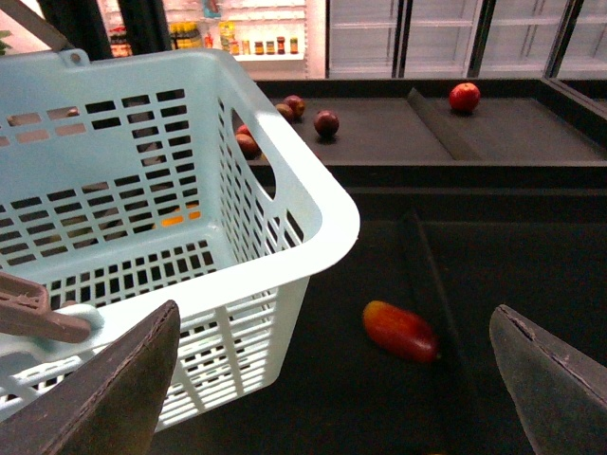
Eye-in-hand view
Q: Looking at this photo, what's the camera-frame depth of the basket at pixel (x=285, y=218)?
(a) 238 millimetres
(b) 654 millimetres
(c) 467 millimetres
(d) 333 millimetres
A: (a) 238 millimetres
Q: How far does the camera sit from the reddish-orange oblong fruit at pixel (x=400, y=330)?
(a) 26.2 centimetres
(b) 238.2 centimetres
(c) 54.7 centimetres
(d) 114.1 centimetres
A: (c) 54.7 centimetres
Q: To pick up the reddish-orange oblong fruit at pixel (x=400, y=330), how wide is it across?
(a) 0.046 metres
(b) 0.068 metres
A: (b) 0.068 metres
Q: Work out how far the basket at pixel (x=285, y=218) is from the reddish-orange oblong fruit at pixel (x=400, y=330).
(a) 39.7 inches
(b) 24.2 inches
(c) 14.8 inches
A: (c) 14.8 inches
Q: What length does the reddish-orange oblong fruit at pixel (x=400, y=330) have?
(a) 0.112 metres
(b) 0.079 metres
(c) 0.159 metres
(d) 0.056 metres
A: (a) 0.112 metres
